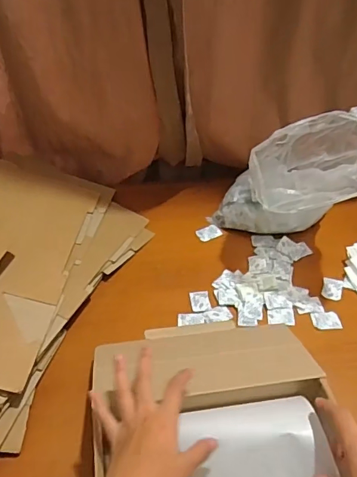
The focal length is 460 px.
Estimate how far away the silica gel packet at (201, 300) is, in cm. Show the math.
Endpoints: (197, 291), (202, 312)
True size: about 3.3 cm
Apparent size = sqrt((202 - 197)^2 + (312 - 291)^2) = 22 px
Depth = focal length * true size / apparent size = 460 * 3.3 / 22 = 69.0 cm
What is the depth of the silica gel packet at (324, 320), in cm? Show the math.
Endpoints: (311, 322), (340, 320)
True size: about 4.2 cm
Apparent size = sqrt((340 - 311)^2 + (322 - 320)^2) = 29 px
Depth = focal length * true size / apparent size = 460 * 4.2 / 29 = 66.6 cm
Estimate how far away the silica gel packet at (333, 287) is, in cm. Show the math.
Endpoints: (333, 278), (330, 300)
True size: about 3.4 cm
Apparent size = sqrt((333 - 330)^2 + (300 - 278)^2) = 22 px
Depth = focal length * true size / apparent size = 460 * 3.4 / 22 = 71.1 cm
